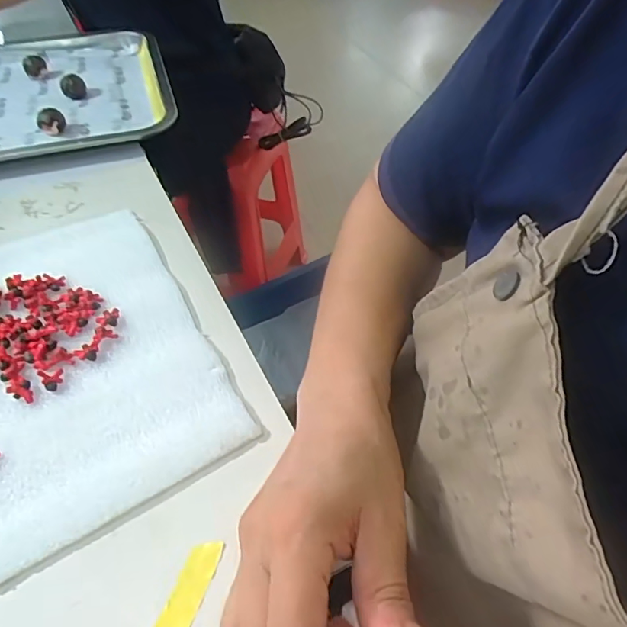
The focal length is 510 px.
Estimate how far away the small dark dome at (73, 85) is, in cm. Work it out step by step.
Edges: (60, 87), (86, 87)
Real size ≈ 2.8 cm
Apparent size = 86 − 60 = 26 px
Distance = focal length × real size / apparent size = 510 × 2.8 / 26 = 54.9 cm
